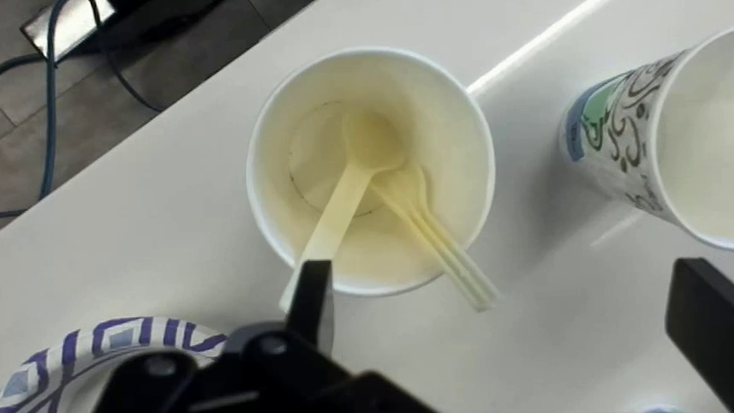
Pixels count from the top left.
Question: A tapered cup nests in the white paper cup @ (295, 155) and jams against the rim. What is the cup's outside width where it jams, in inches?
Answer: about 3.2 inches

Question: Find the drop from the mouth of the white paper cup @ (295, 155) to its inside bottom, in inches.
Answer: about 4.3 inches

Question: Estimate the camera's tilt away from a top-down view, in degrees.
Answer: about 11 deg

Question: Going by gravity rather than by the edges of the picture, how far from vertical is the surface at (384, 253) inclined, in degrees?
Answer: about 5 deg

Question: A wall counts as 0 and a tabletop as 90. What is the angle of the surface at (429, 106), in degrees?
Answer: about 7 deg

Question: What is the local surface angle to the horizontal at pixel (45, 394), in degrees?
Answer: about 63 deg

